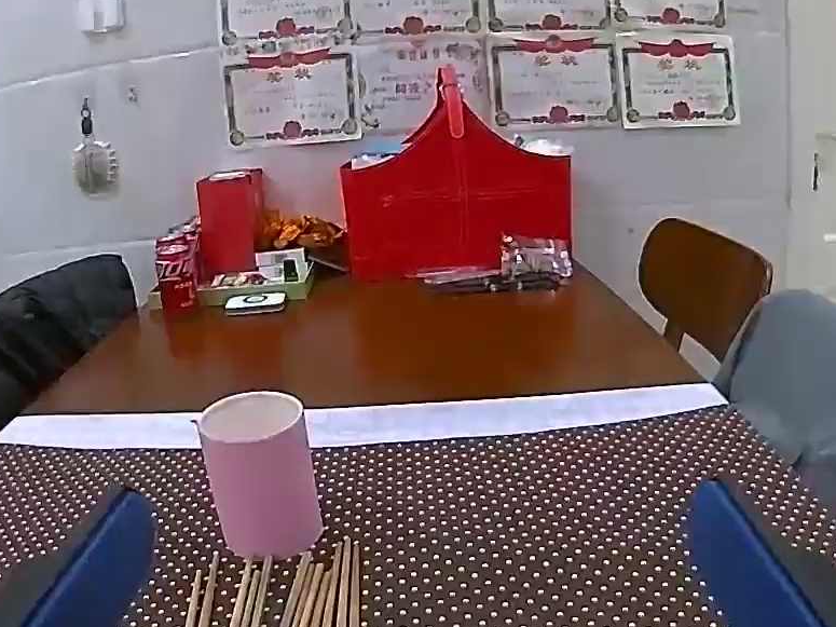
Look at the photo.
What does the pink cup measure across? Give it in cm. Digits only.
7.8
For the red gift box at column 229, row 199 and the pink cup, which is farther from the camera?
red gift box
